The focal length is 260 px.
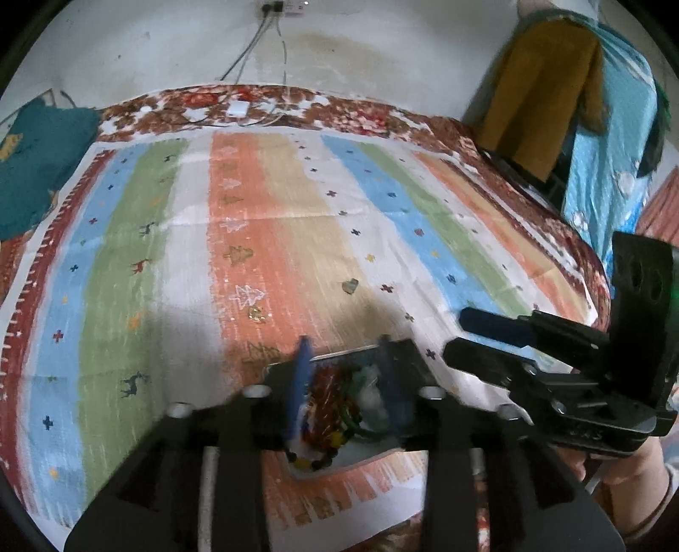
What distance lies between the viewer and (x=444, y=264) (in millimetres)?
441

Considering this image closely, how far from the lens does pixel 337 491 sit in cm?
17.3

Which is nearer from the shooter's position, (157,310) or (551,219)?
(157,310)

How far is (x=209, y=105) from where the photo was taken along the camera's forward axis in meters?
0.66

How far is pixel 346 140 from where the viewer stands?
73.2cm

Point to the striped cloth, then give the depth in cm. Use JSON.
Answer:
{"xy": [297, 221], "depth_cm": 40.8}

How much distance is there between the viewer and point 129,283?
0.803ft

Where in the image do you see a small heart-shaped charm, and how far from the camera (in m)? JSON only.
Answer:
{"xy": [350, 287], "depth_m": 0.346}

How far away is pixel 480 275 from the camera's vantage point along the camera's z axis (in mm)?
452

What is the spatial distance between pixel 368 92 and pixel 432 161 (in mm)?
462

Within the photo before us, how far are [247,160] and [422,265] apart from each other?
42.4 cm

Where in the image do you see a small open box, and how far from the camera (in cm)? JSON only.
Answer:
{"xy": [345, 353], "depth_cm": 21.0}

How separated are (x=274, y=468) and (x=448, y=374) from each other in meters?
0.22

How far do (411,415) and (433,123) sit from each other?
1308mm

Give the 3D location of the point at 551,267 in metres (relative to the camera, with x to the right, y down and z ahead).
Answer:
(0.600, -0.039, 0.580)

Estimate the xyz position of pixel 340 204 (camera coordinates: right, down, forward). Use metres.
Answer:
(-0.006, -0.141, 0.473)

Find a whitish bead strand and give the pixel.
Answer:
(371,396)

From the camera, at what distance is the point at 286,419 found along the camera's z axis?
6.8cm

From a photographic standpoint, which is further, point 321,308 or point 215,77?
point 215,77

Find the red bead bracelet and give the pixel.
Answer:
(326, 391)

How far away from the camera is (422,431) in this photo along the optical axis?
0.202 ft

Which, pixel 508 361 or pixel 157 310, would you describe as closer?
pixel 508 361
